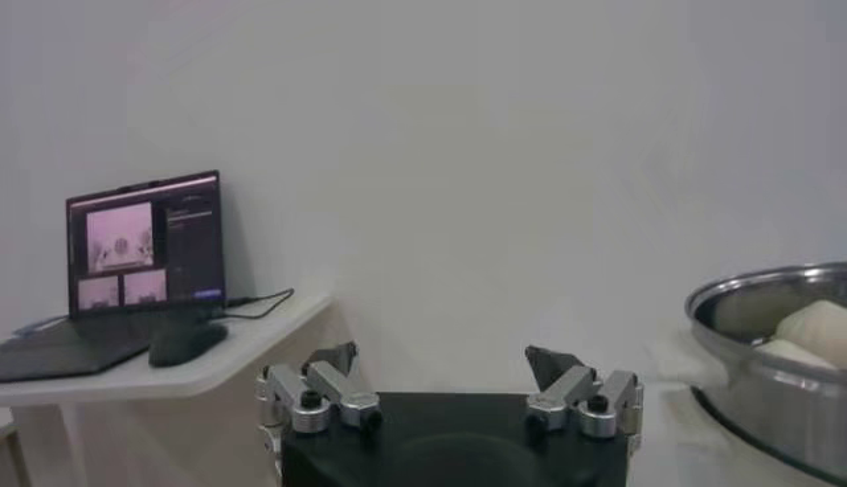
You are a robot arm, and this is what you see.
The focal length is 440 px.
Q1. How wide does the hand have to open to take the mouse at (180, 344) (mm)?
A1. 43 millimeters.

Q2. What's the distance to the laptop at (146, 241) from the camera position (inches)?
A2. 31.9 inches.

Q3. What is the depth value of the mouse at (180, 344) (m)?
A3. 0.529 meters.

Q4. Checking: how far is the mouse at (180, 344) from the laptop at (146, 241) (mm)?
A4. 383 millimeters.

